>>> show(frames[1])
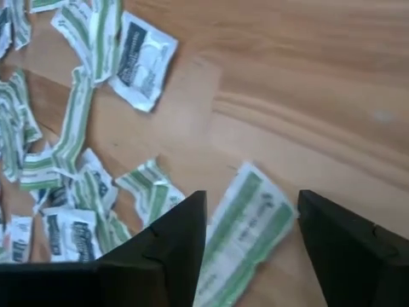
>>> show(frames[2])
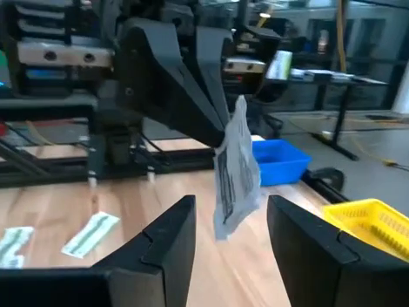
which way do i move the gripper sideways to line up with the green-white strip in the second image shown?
left
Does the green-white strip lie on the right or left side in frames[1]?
left
